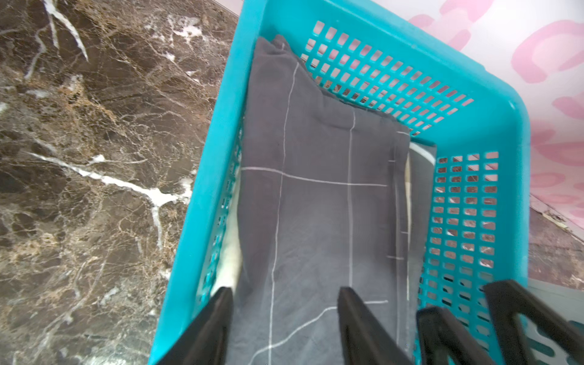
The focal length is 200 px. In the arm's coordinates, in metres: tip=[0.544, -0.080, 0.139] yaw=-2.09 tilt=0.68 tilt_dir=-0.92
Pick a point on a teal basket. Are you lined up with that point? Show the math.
Teal basket: pixel (384, 66)
Where the gripper would land if lowered vertically: (250, 252)
Offset right in the image ≈ 0.095 m
Offset up in the image ≈ 0.151 m
Image right, in the arm's axes = (cos(yaw), sin(yaw)) = (cos(-2.09), sin(-2.09)) = (-0.496, -0.868)
Image up, in the arm's axes = (-sin(yaw), cos(yaw)) = (0.868, -0.496)
Move = offset right × image right + offset up × image up = 0.095 × (-0.496, -0.868) + 0.151 × (0.868, -0.496) = (0.084, -0.157) m
Target = tip + move = (0.544, -0.080) + (0.084, -0.157) = (0.628, -0.237) m
Length of the move = √(0.084² + (-0.157)²) = 0.178 m
Lined up (within 0.02 m)? 0.178 ≥ 0.02, so no
